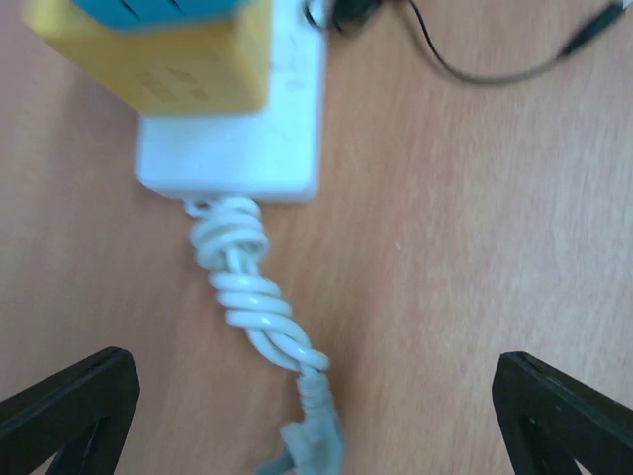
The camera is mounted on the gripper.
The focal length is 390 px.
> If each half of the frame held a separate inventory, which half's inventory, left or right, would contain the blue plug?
Left.
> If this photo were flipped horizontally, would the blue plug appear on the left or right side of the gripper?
Right.
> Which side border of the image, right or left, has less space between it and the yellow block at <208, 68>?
Left.
